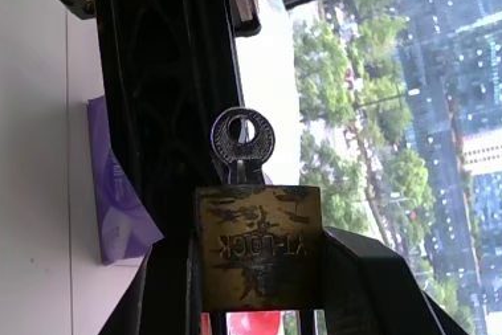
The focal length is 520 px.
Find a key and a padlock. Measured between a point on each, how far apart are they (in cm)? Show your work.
Key: pixel (241, 147), depth ≈ 10.4 cm
Padlock: pixel (256, 248), depth ≈ 9.8 cm
Difference across the image ≈ 2.0 cm
Depth difference = 10.4 − 9.8 = 0.6 cm
Straight-line distance = √(difference across the image² + depth difference²) = √(2.0² + 0.6²) = 2.1 cm
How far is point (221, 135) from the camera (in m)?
0.10
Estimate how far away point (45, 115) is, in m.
0.32
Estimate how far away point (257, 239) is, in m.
0.10
